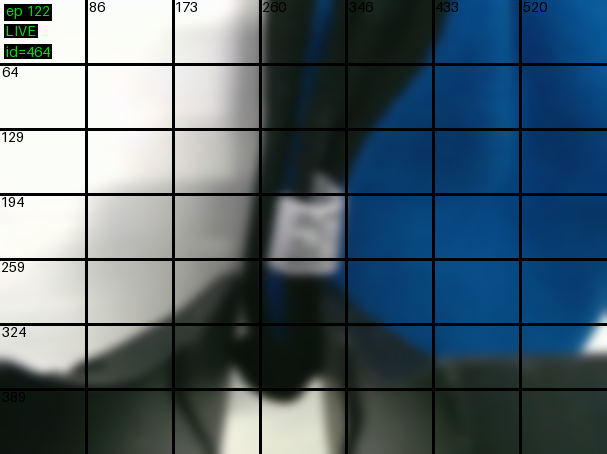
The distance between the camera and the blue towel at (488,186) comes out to 14.0 centimetres.
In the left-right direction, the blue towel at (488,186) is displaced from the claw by 7.0 centimetres right.
